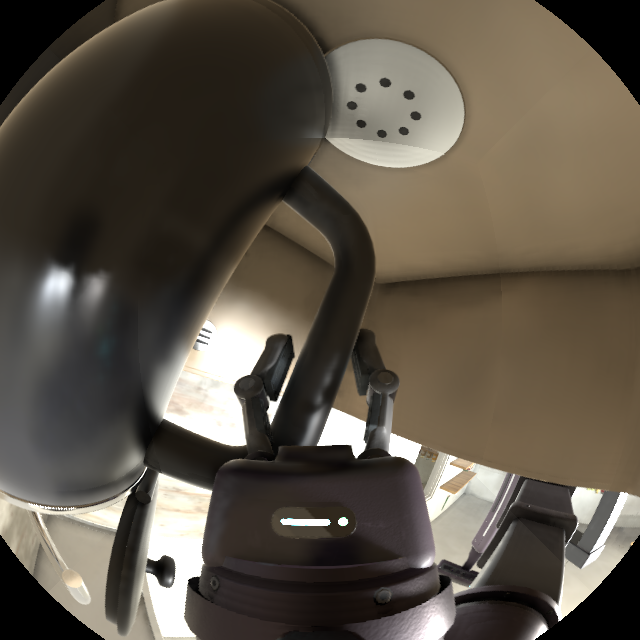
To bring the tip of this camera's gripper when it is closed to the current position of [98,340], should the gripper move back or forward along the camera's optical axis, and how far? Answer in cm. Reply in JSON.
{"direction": "back", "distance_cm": 8.5}

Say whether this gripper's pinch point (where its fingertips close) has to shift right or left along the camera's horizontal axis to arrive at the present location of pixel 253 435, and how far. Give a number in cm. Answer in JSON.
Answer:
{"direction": "left", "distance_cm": 2.3}

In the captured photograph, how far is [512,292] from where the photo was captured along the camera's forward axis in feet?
0.531

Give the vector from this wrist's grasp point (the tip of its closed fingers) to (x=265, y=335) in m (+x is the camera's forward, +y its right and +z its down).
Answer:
(0.129, -0.058, -0.001)

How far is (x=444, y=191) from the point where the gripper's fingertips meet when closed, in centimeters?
13.4

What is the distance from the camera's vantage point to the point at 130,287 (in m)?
0.039

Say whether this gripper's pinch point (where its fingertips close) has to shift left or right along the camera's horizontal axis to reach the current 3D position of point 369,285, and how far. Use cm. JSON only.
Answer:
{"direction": "right", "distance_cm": 2.5}

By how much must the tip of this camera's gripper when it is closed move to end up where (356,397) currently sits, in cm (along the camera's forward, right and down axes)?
(14.9, 4.5, 7.6)

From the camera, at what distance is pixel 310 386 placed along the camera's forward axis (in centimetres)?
9.4

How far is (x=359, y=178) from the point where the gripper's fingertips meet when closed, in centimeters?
12.3

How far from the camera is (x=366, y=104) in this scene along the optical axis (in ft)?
0.270

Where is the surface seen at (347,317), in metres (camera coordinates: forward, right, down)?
(0.103, 0.012, -0.001)

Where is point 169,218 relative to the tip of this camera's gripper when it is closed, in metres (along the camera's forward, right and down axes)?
(-0.077, -0.034, -0.041)

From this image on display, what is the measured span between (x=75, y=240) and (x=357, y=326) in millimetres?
105

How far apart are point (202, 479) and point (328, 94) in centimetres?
17.4

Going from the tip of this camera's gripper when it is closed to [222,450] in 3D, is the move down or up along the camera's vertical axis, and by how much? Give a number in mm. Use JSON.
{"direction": "down", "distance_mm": 37}

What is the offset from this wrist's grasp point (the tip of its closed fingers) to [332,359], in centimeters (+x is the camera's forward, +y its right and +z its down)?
(-2.1, 0.6, -0.1)

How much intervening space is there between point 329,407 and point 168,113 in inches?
4.54

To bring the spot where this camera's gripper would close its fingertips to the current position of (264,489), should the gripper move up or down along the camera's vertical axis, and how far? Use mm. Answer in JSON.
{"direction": "down", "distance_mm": 24}

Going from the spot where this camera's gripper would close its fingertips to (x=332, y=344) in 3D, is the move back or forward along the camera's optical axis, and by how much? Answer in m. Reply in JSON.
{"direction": "back", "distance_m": 0.020}
